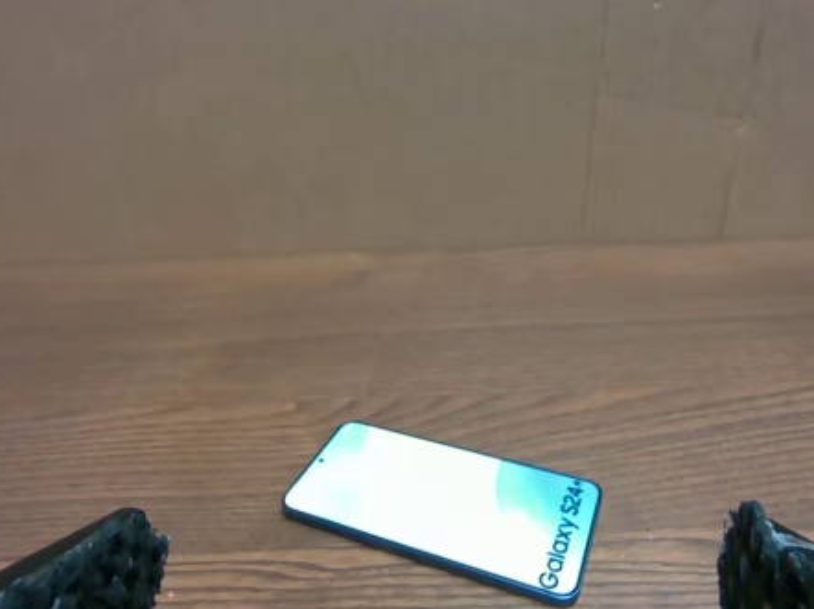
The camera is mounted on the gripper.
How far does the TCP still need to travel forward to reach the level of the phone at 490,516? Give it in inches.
6.2
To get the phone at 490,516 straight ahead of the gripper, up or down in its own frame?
down
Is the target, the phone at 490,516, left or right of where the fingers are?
right
